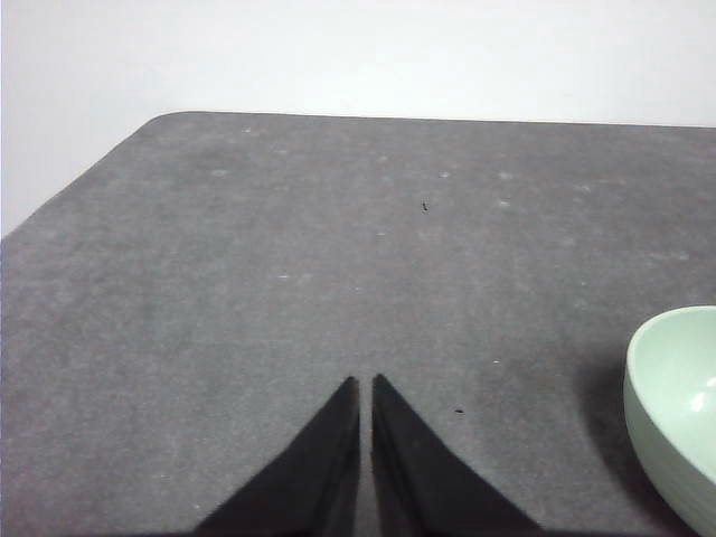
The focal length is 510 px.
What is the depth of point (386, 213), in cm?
46.3
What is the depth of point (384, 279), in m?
0.372
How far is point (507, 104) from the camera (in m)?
0.695
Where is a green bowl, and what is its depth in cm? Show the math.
Location: (677, 408)
Edges: (669, 311), (669, 505)
Apparent size = 505 - 311 = 194 px
Physical size ≈ 9.4 cm
Distance from the camera = focal length × physical size / apparent size = 510 × 9.4 / 194 = 24.7 cm
